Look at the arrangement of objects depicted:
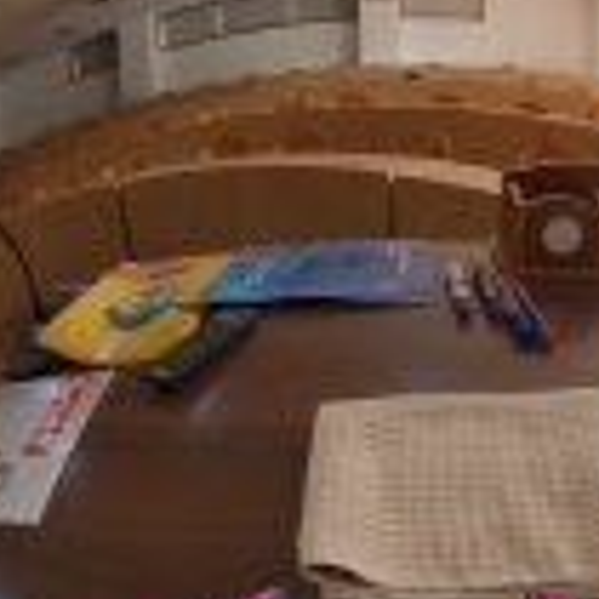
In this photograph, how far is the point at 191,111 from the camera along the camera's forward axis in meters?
4.939

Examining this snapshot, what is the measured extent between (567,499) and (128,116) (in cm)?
630.9

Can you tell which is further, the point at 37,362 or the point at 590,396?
the point at 37,362

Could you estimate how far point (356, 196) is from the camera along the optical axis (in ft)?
6.662

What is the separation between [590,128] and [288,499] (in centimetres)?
280.6

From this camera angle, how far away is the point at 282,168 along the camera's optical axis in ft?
7.367

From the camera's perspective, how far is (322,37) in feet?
21.289

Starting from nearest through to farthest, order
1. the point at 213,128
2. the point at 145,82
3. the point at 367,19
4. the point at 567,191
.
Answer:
the point at 567,191, the point at 213,128, the point at 367,19, the point at 145,82

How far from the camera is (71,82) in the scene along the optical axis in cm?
689.0

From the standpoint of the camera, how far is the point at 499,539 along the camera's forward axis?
25.1 centimetres

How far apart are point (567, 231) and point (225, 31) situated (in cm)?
737.1

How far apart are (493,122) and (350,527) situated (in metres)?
2.977

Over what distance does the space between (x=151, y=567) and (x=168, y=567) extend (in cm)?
1.3

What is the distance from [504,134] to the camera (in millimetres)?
2719

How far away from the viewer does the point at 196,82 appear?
22.685 feet

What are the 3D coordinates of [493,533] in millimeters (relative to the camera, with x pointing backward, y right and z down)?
(-256, 112, 137)

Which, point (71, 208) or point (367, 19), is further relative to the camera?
point (367, 19)

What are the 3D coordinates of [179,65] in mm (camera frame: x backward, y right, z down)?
(-6829, -1975, -3613)

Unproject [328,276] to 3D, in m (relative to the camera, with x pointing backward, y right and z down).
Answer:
(-0.633, 0.035, -0.030)

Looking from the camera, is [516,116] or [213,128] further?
[213,128]

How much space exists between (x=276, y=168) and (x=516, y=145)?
1452mm

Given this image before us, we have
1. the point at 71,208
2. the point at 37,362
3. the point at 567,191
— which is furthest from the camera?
the point at 71,208

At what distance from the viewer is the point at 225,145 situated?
3327 millimetres
